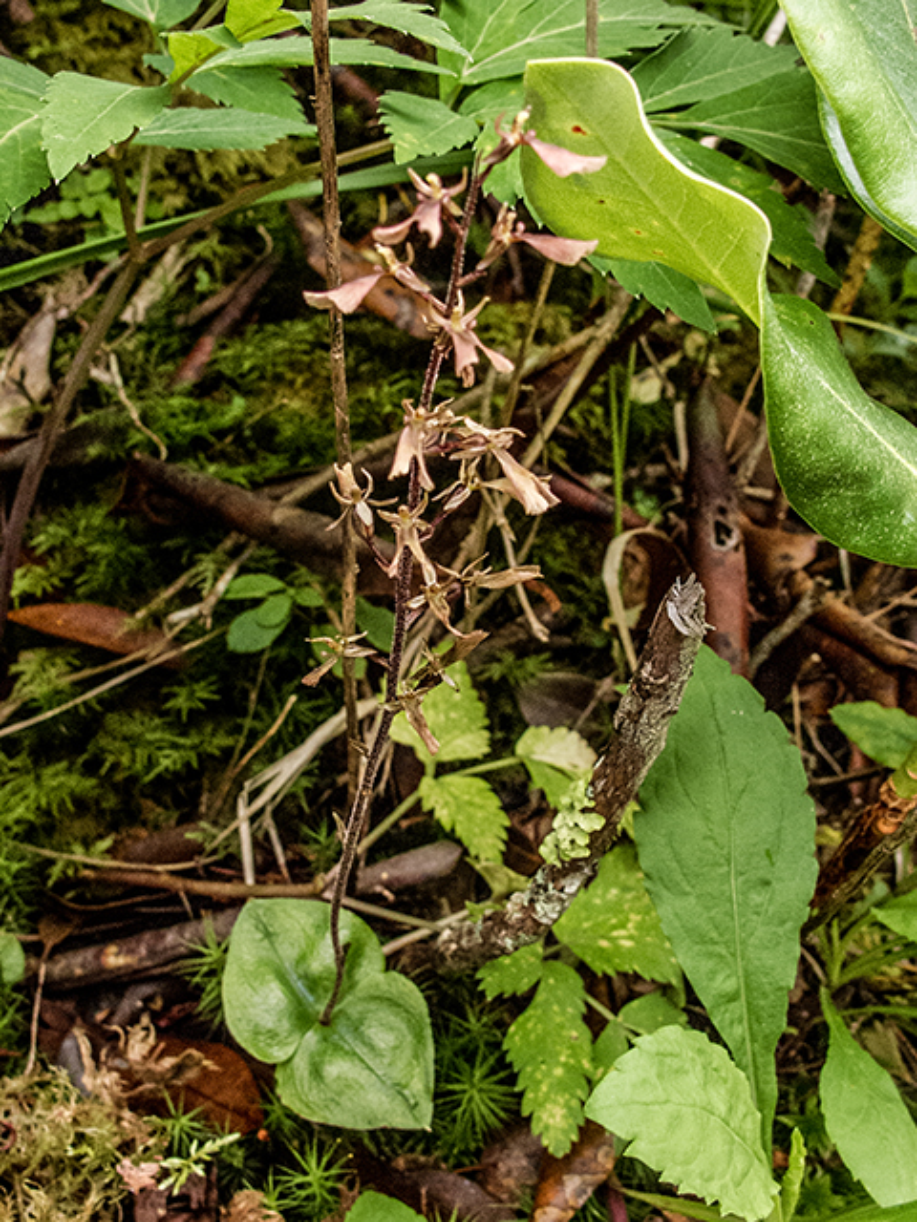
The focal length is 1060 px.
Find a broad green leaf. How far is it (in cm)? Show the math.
Pixel: (730, 860)
Opposite edges: (711, 650), (765, 1138)
Size in the image = sqrt((765 - 711)**2 + (1138 - 650)**2) = 491 px
Actual size ~ 11.4 cm
Distance from the camera = focal length * actual size / size in the image = 1060 * 11.4 / 491 = 24.6 cm
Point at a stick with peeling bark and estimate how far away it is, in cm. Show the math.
Pixel: (608, 787)
Opposite edges: (463, 970), (700, 585)
Size in the image = sqrt((700 - 463)**2 + (970 - 585)**2) = 452 px
Actual size ~ 8.8 cm
Distance from the camera = focal length * actual size / size in the image = 1060 * 8.8 / 452 = 20.6 cm
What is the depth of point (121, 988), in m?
0.28
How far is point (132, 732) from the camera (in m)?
0.31
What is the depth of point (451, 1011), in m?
0.28
